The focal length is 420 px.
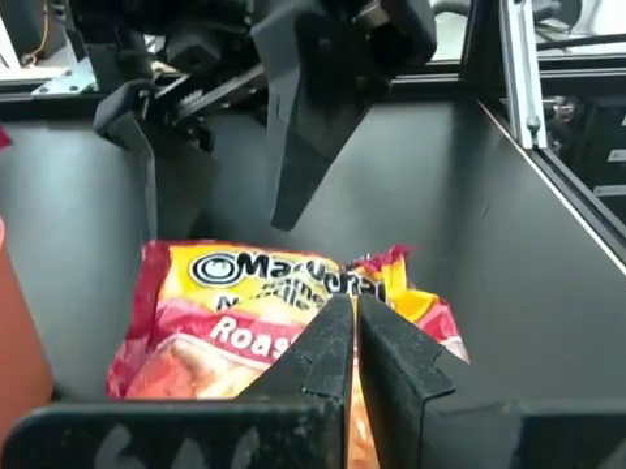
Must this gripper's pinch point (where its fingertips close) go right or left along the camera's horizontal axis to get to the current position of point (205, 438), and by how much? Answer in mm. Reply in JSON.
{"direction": "left", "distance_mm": 20}

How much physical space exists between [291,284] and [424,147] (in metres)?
0.217

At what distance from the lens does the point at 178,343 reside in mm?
138

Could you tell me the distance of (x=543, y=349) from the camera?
0.600ft

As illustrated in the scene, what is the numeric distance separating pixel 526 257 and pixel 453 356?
18.5 centimetres

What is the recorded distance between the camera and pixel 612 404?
0.115ft

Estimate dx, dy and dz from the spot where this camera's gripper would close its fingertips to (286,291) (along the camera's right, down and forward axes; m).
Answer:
(-0.021, 0.002, 0.052)

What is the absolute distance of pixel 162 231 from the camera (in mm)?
208

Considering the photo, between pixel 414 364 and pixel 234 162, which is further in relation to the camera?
pixel 234 162

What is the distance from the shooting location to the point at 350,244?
0.246 metres

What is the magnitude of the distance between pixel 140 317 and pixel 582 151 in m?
0.460

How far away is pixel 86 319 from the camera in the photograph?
8.17 inches

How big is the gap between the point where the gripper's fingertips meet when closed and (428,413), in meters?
0.054

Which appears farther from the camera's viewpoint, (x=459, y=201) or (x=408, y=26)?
(x=459, y=201)

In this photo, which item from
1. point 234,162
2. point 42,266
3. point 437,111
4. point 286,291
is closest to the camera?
point 286,291

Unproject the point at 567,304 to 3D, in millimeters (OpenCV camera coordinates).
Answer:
(124, 34, 203)

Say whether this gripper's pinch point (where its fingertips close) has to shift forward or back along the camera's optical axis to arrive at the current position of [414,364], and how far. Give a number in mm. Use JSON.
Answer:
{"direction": "back", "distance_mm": 41}

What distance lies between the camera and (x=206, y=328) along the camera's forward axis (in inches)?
5.65

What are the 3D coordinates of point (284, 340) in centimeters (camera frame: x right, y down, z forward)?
(-0.9, 3.5, 13.9)

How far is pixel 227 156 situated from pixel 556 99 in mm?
326

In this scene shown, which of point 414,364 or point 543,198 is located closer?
point 414,364

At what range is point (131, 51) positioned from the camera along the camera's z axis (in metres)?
0.404

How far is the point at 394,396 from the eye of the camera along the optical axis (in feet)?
0.229

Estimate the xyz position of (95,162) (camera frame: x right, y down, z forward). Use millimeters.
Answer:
(-174, -58, 338)

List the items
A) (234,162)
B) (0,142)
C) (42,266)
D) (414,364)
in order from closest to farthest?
(414,364)
(0,142)
(42,266)
(234,162)

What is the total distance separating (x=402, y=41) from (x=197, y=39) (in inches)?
3.58

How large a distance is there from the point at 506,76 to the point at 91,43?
1.225ft
